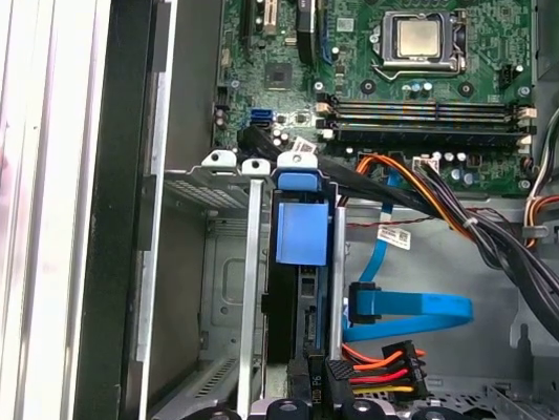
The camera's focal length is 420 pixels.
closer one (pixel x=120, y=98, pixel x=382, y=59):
pixel x=120, y=98
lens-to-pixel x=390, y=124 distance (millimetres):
320
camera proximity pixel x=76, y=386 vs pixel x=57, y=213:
pixel x=76, y=386
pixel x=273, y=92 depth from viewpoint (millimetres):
334
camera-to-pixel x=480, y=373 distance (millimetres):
310
